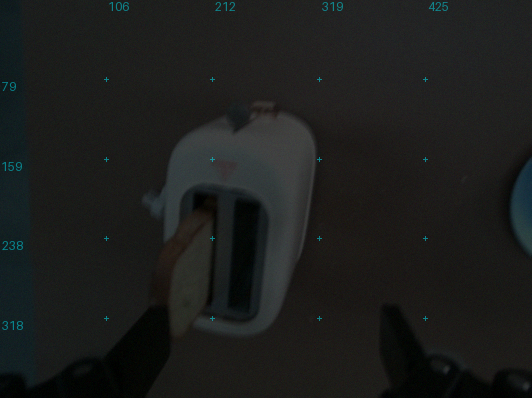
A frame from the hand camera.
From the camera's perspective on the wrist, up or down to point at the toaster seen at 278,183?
Up
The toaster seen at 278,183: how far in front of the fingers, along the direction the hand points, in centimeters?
17.2 cm
